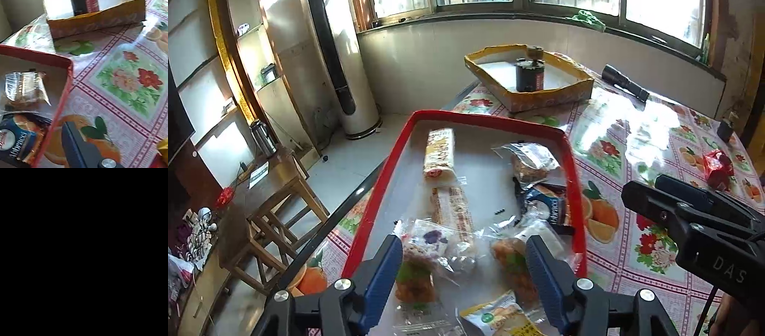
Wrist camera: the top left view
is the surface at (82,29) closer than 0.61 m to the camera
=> yep
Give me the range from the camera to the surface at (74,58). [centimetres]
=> 29.3
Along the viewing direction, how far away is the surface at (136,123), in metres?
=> 0.236
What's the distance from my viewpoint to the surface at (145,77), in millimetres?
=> 279
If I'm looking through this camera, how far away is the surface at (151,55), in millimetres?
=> 306
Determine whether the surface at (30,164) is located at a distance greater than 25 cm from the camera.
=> nope
